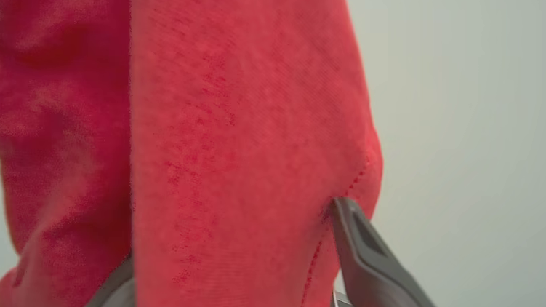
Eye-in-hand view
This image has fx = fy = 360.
Question: farther from camera: the point at [523, 52] or the point at [388, 101]?
Answer: the point at [388, 101]

Question: what is distance of the point at [535, 121] to the camera
Answer: 494 mm

Question: Say the depth of the point at [387, 121].
Answer: 572 mm

